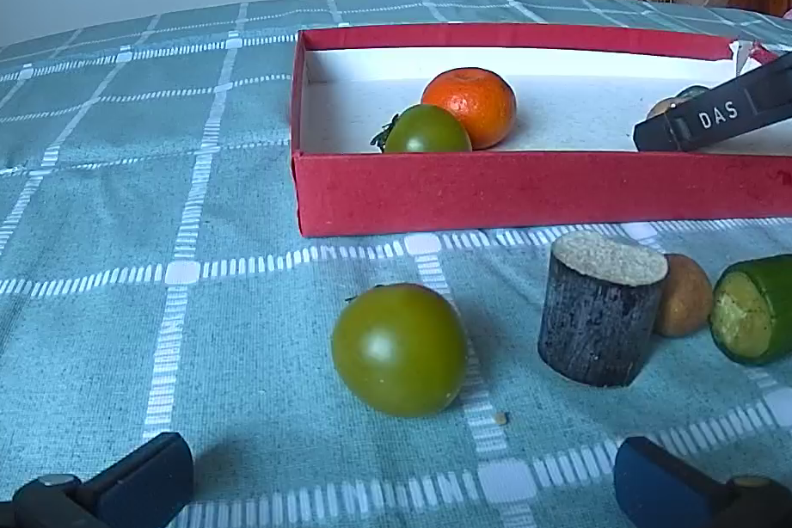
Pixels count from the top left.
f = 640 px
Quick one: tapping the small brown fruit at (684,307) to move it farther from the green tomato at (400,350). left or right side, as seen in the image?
left
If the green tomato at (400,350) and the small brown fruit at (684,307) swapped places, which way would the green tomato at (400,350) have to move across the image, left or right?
right
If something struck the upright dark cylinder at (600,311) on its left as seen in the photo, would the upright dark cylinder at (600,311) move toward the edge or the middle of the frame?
the edge
